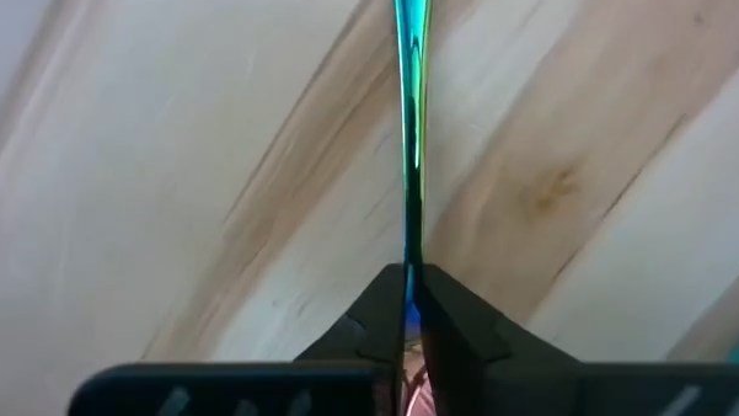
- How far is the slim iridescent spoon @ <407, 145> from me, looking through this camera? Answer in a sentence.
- The slim iridescent spoon @ <407, 145> appears at a camera distance of 93 mm.
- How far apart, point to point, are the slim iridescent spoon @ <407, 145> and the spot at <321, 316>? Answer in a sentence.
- The real-world distance between the slim iridescent spoon @ <407, 145> and the spot at <321, 316> is approximately 50 mm.
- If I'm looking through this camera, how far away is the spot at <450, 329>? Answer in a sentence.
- Measured from the camera, the spot at <450, 329> is 70 mm away.
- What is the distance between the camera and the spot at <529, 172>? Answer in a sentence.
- The camera depth at the spot at <529, 172> is 96 mm.
